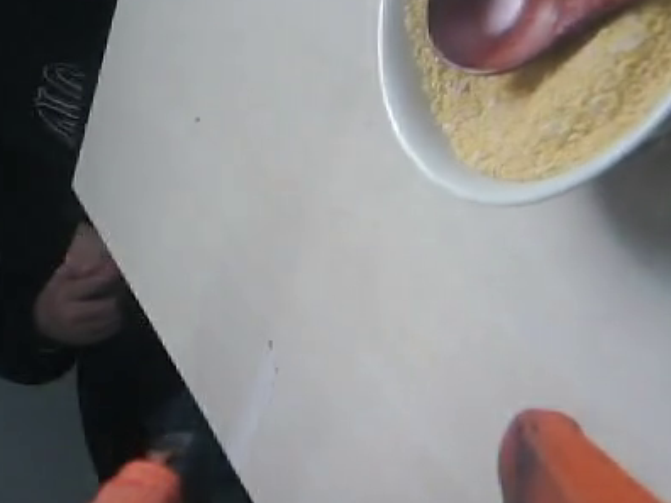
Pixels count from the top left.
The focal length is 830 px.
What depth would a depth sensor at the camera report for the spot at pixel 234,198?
about 18.3 inches
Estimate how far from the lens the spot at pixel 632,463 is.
about 9.2 inches
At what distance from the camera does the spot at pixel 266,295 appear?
about 16.6 inches
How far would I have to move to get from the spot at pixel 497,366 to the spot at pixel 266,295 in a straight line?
about 6.6 inches
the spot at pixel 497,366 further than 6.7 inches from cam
yep
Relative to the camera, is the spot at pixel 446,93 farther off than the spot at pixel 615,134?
yep
